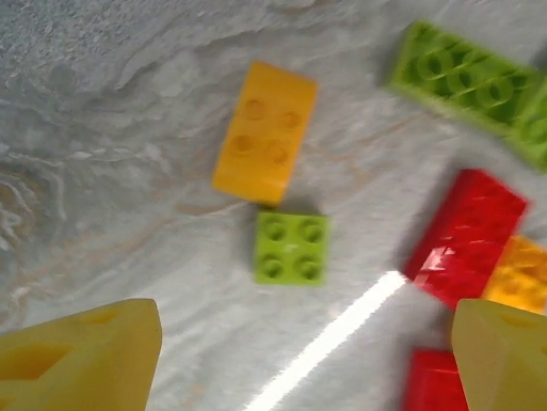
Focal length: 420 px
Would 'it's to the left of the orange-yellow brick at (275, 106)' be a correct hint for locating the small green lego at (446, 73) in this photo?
no
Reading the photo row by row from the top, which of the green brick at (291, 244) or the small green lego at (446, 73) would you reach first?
the small green lego
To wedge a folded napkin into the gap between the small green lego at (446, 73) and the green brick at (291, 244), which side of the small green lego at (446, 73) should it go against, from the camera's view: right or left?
left
